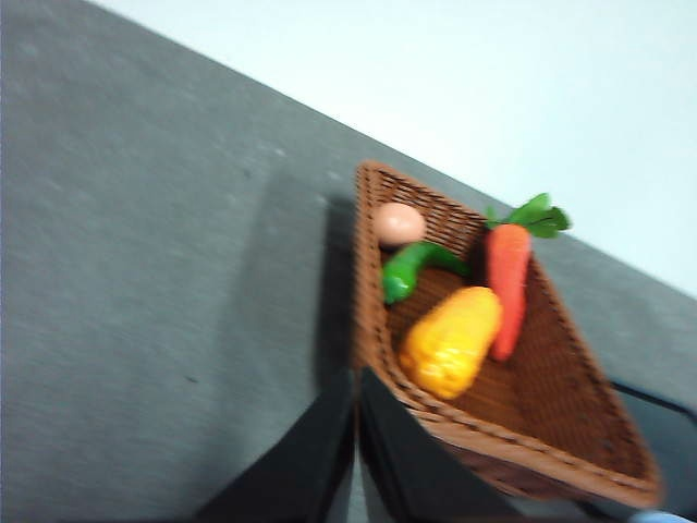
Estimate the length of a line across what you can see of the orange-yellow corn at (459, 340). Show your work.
True size ≈ 4.8 cm
Opposite edges: (419, 320), (485, 353)
Size in the image = √((485 - 419)² + (353 - 320)²) = 74 px
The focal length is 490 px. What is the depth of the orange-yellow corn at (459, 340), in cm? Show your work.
Distance from the camera = focal length · true size / size in the image = 490 · 4.8 / 74 = 31.8 cm
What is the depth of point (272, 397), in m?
0.272
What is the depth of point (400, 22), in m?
0.655
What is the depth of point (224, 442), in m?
0.236
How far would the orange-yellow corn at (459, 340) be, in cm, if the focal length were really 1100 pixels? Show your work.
Distance from the camera = focal length · true size / size in the image = 1100 · 4.8 / 74 = 71.4 cm
